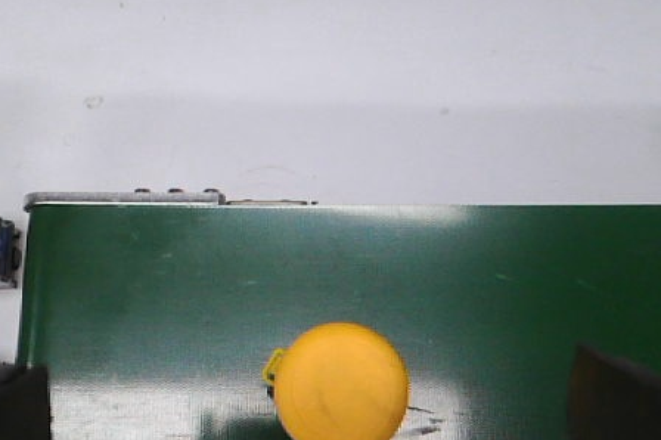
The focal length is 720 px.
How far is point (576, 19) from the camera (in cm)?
38.7
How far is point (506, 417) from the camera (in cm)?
27.0
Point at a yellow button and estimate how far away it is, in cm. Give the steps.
Position in the image: (341, 377)
Opposite edges: (282, 420), (401, 360)
Size in pixels = sqrt((401 - 282)^2 + (420 - 360)^2) = 133 px
Actual size: about 3.2 cm
Depth = focal length * actual size / size in pixels = 720 * 3.2 / 133 = 17.3 cm
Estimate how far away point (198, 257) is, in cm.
28.1
